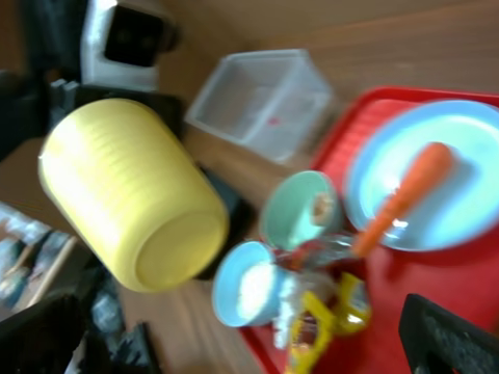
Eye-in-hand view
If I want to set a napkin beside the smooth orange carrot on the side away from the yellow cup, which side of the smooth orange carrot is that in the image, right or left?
Right
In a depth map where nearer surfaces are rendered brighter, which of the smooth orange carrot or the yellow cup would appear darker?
The smooth orange carrot
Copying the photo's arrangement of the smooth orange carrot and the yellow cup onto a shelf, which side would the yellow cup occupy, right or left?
Left
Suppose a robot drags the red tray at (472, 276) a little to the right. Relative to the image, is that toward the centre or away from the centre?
Away from the centre
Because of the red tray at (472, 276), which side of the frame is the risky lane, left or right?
Right
